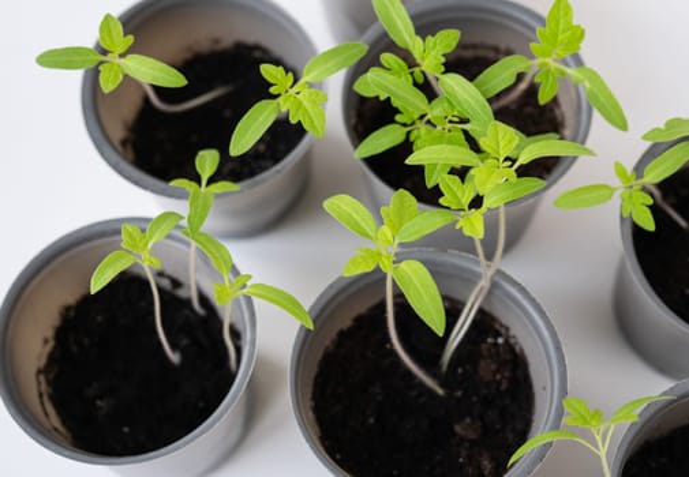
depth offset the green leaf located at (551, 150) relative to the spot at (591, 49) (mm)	-149
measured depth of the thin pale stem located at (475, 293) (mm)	454
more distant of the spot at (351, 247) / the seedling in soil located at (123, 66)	spot at (351, 247)
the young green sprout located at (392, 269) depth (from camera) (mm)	415
